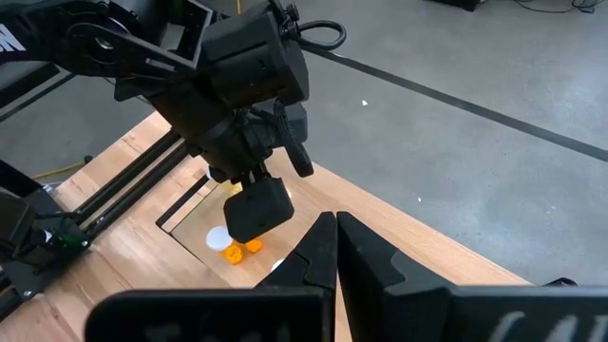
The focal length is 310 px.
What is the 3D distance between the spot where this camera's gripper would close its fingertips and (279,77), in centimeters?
16.8

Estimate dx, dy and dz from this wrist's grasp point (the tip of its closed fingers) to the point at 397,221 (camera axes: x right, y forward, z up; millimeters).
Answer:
(98, 275, -45)

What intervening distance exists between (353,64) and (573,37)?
1.426 meters

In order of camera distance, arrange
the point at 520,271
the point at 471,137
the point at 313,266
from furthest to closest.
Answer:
the point at 471,137, the point at 520,271, the point at 313,266

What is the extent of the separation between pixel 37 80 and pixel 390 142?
1.467 meters

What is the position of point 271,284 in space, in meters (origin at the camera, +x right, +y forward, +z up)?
(-0.008, 0.060, -0.022)

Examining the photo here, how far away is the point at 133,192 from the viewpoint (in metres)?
0.618

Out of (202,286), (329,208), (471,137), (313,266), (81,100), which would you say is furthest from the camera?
(81,100)

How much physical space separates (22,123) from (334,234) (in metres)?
2.904

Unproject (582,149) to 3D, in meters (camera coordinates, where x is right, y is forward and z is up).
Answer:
(1.366, 1.533, 0.107)

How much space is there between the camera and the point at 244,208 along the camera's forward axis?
0.995 ft

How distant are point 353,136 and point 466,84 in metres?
0.797

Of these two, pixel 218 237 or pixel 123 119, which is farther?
pixel 123 119

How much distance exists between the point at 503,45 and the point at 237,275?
2.369 m

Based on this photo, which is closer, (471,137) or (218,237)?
(218,237)

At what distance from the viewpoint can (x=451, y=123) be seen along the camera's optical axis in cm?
172.0

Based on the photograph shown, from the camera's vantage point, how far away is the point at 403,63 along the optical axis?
2060 mm

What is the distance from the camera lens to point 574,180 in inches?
56.83

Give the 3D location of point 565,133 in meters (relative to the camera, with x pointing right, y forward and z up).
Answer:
(1.334, 1.597, 0.196)

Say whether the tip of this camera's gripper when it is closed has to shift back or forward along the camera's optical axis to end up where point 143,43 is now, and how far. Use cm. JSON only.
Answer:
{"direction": "forward", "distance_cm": 10.3}

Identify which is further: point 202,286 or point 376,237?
point 202,286

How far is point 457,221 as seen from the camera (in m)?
1.404

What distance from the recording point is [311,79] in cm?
207.1

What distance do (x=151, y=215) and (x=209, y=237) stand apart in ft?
1.110

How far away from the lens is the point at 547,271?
1.243 metres

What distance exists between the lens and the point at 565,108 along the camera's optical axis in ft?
5.532

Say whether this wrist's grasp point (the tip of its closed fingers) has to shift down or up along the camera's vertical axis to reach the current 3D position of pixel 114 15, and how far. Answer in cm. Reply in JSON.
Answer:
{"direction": "up", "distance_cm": 12.4}
